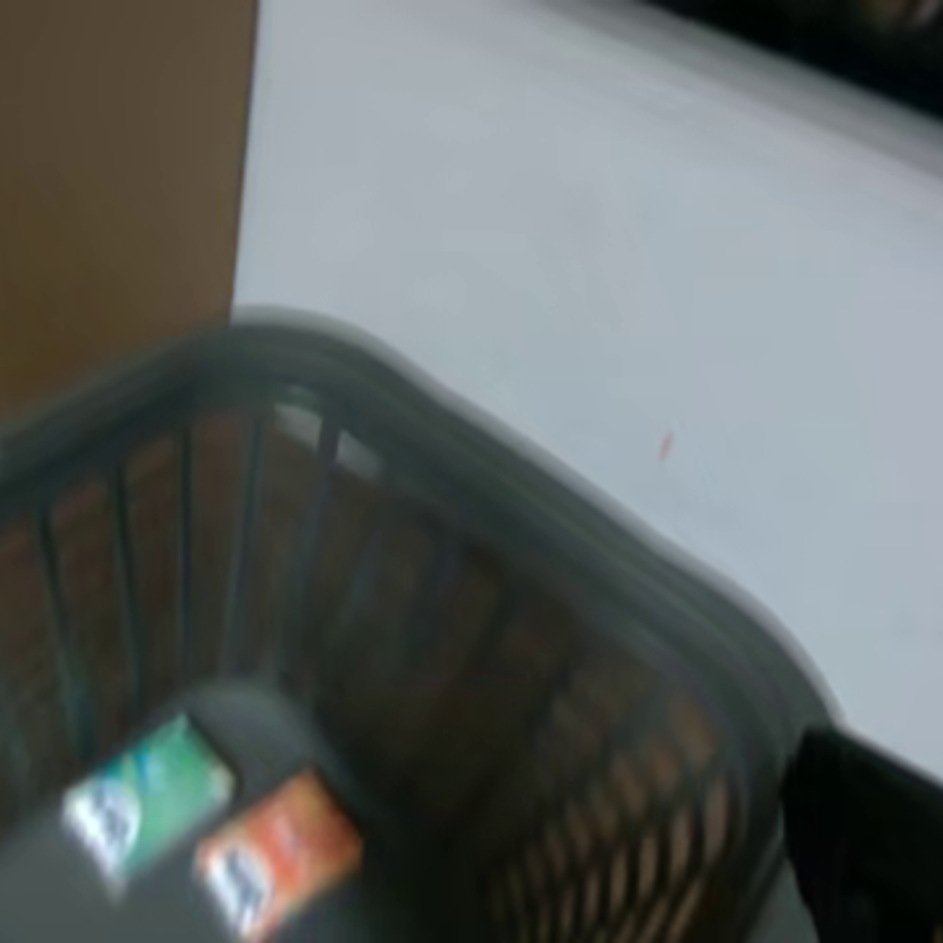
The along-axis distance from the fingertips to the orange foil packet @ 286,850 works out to 9.3in.
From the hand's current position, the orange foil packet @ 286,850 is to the left.
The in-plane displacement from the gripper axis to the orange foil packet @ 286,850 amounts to 1.6in to the left and 11.6in down.
